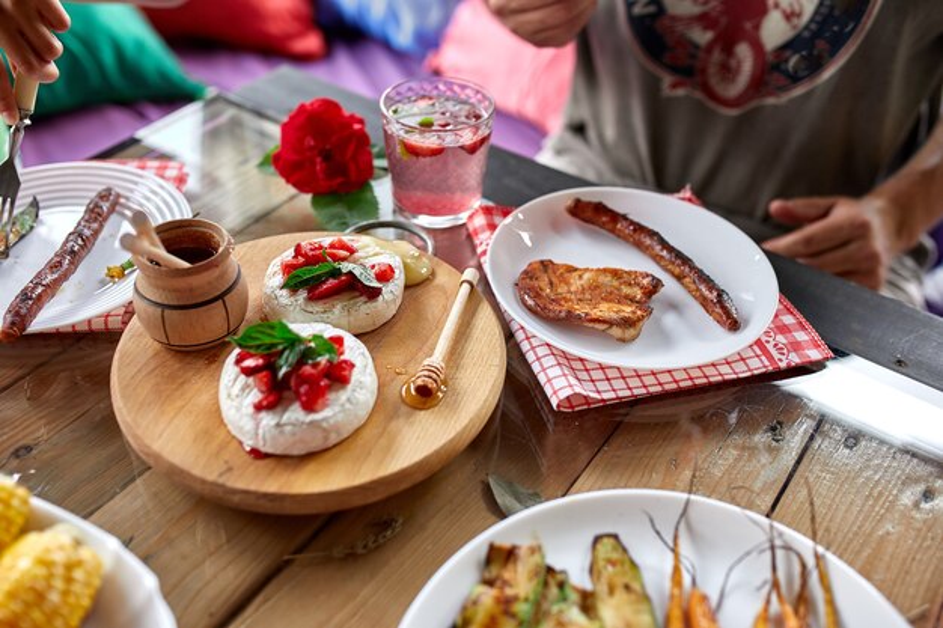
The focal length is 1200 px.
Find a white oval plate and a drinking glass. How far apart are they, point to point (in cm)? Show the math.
White oval plate: pixel (672, 304), depth ≈ 95.3 cm
Drinking glass: pixel (437, 148), depth ≈ 99.6 cm
Offset in the image plane ≈ 22.9 cm
Depth offset = 99.6 − 95.3 = 4.3 cm
Straight-line distance = √(offset in the image plane² + depth offset²) = √(22.9² + 4.3²) = 23.3 cm
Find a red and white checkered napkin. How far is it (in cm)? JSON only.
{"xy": [633, 383], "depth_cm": 89.1}
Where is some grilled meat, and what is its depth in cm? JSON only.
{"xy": [662, 258], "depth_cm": 98.1}
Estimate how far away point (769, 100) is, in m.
1.225
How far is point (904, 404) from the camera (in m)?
0.896
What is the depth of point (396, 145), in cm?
101.0
